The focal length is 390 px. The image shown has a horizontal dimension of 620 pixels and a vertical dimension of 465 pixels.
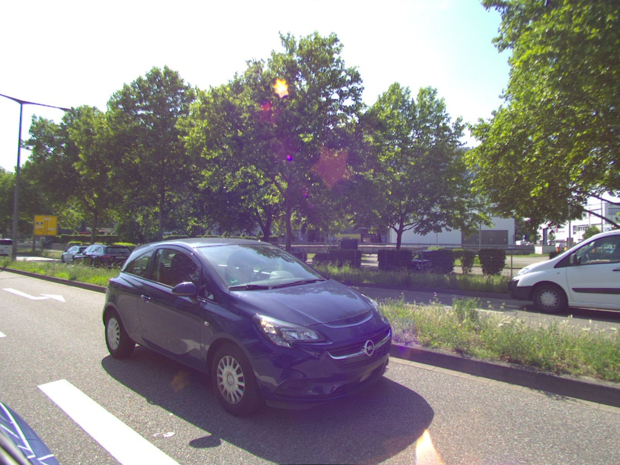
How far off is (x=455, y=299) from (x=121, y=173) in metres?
22.9

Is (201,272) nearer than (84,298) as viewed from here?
Yes

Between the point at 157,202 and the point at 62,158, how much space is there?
14.1 m

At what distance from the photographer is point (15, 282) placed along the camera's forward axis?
15.3 m

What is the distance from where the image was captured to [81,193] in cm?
3705

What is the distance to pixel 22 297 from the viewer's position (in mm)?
11092

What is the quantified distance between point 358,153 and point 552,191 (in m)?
9.73

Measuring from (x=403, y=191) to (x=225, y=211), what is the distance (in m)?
16.9

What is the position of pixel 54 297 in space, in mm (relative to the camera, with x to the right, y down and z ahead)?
(-6979, 1722, 10815)

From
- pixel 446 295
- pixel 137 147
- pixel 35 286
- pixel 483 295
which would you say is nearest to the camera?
pixel 483 295

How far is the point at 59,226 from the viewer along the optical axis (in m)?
61.6

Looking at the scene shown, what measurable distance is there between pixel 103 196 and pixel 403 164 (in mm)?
28434

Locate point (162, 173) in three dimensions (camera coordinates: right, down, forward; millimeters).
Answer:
(-10486, -4123, 27839)

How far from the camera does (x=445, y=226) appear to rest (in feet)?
78.5

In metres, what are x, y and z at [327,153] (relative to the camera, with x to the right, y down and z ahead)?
(0.84, -3.58, 18.04)

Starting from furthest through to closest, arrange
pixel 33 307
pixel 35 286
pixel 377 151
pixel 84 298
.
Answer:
pixel 377 151, pixel 35 286, pixel 84 298, pixel 33 307

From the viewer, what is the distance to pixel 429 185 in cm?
2526

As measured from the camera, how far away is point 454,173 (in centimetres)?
2312

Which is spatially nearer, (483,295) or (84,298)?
(84,298)

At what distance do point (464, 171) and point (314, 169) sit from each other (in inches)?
364

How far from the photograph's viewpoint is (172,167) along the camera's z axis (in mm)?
28589

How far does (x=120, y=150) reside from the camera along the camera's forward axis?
26771 mm

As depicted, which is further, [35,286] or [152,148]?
[152,148]
